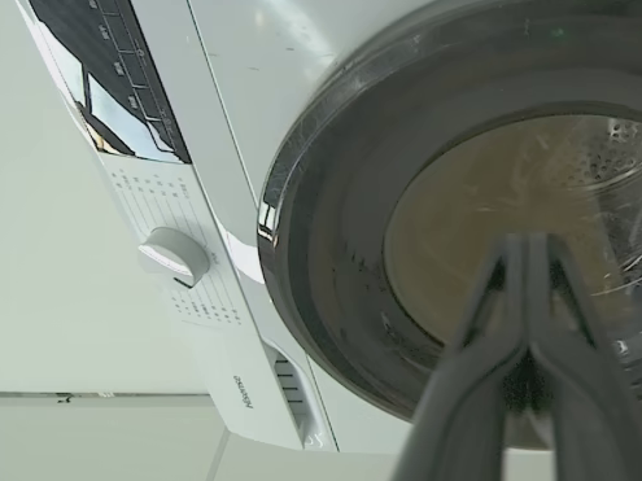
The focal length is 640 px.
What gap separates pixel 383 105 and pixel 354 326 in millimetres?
241

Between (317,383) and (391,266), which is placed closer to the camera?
(391,266)

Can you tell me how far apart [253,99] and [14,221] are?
119.7 cm

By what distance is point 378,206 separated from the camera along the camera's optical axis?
0.481m

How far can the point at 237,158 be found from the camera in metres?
0.510

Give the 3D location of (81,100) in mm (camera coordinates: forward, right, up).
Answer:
(508, -160, 98)

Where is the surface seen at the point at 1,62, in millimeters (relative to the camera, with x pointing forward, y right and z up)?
(1264, -521, 302)

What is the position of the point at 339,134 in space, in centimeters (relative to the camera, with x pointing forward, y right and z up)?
(41.6, 1.1, 6.6)

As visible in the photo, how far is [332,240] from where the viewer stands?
501 millimetres

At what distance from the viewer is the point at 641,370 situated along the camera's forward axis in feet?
1.855

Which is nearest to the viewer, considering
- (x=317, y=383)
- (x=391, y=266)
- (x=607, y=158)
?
(x=607, y=158)

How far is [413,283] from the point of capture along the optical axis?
22.46 inches

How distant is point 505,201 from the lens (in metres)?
0.522

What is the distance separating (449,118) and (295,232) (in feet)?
0.478

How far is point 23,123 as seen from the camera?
4.414 ft

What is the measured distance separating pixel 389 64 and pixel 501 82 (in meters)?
0.067

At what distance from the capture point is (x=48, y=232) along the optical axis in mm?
1528

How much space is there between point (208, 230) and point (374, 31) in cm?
23.9

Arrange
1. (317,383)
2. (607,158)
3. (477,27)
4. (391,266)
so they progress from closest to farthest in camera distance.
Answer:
(477,27), (607,158), (391,266), (317,383)

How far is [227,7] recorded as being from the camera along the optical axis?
1.399 feet

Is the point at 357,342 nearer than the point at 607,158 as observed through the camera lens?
No

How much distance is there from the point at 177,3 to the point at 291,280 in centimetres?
20.9
